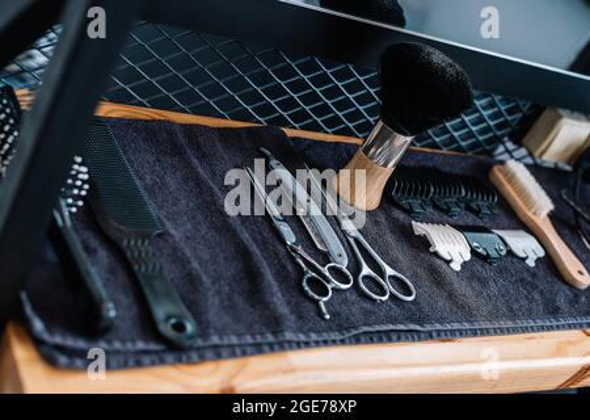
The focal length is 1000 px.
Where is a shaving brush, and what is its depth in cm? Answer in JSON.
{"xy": [403, 116], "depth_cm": 78.3}
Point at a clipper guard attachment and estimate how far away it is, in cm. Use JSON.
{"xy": [445, 243], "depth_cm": 84.2}
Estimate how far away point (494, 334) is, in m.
0.788
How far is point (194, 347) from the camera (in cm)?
65.2
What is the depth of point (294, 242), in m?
0.766
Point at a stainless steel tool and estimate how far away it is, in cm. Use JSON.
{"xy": [304, 259], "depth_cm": 75.6}
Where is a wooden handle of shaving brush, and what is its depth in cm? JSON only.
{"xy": [362, 183], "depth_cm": 83.4}
